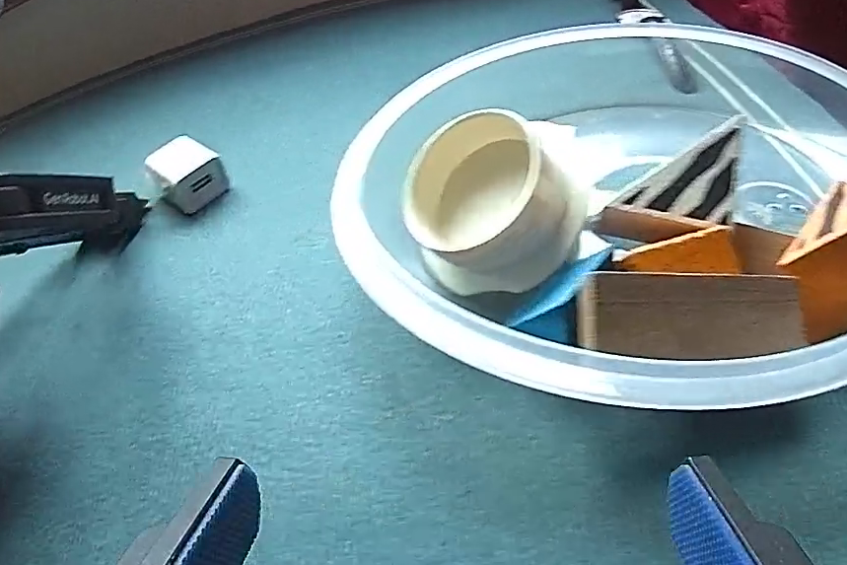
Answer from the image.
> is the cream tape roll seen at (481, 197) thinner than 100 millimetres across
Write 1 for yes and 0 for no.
1
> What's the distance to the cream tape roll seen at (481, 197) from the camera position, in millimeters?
197 millimetres
